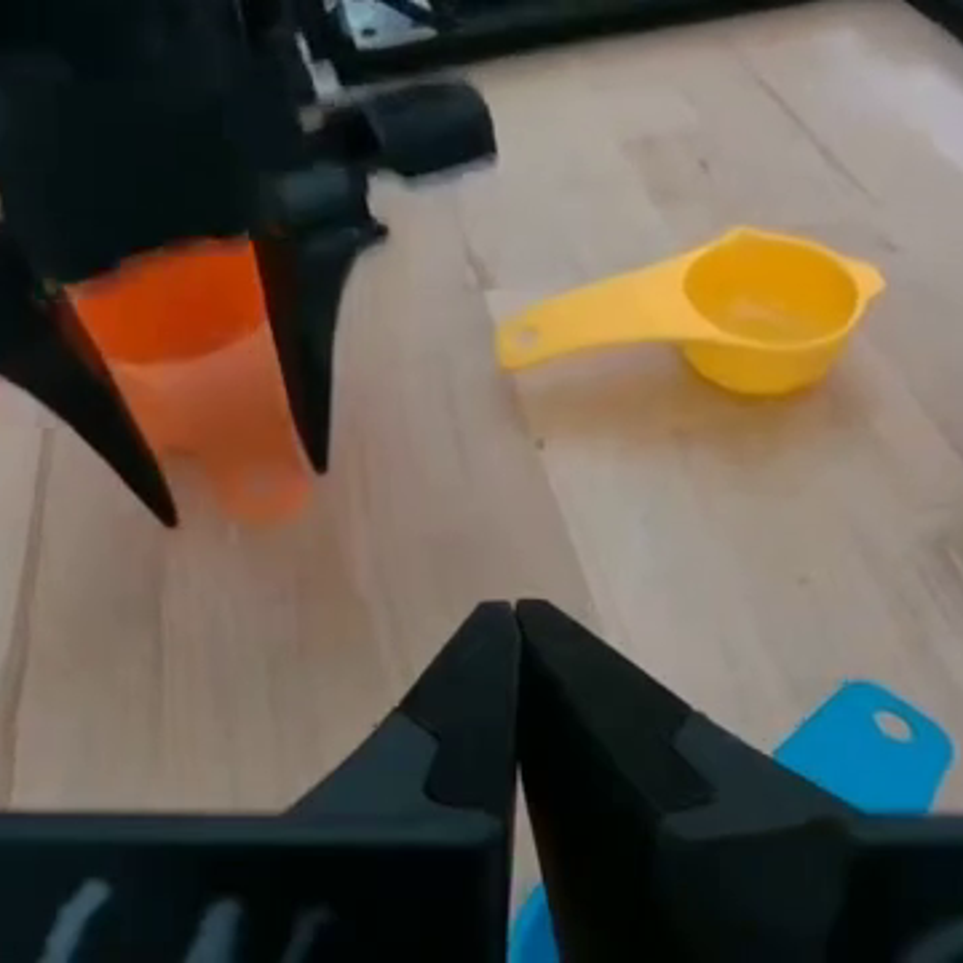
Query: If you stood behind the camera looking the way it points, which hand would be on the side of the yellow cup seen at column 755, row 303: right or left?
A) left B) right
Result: B) right
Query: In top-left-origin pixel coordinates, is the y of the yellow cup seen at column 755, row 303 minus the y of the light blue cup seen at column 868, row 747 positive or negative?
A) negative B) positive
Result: A) negative
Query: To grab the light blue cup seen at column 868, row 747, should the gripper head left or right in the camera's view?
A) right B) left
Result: A) right
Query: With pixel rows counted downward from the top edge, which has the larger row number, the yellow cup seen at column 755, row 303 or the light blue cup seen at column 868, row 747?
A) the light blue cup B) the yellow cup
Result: A) the light blue cup
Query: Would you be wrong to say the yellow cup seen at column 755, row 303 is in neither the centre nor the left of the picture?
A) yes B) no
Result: B) no
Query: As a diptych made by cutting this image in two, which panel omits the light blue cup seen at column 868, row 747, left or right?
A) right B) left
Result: B) left
